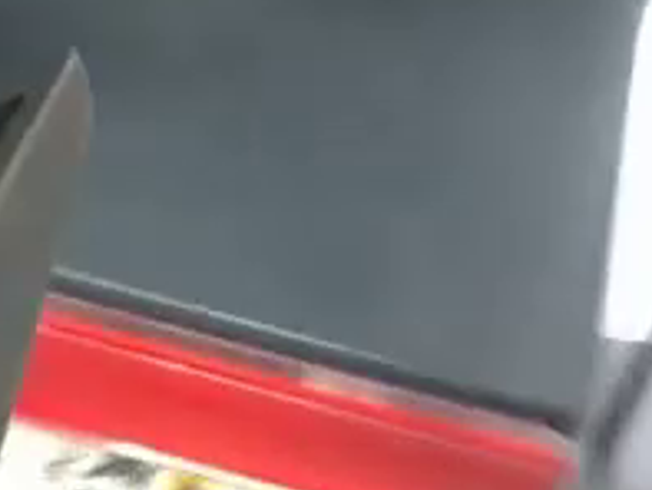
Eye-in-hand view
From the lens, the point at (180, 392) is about 307 mm away.
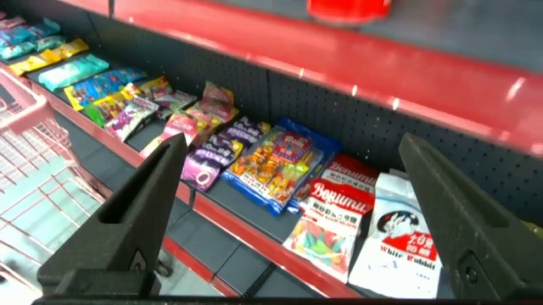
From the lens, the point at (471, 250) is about 80 mm away.
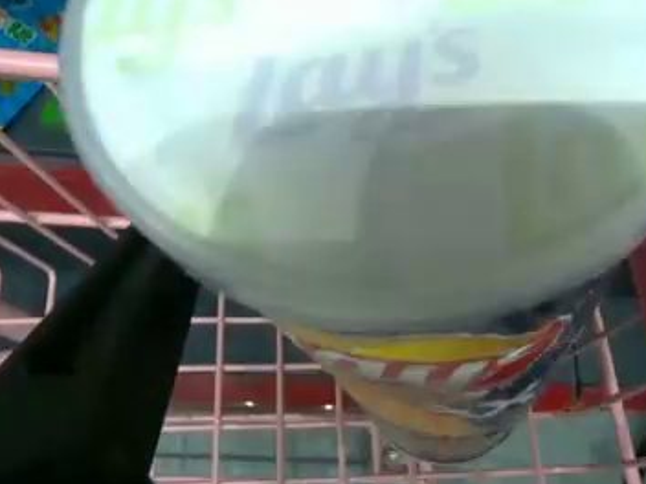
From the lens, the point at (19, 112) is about 399 mm away.
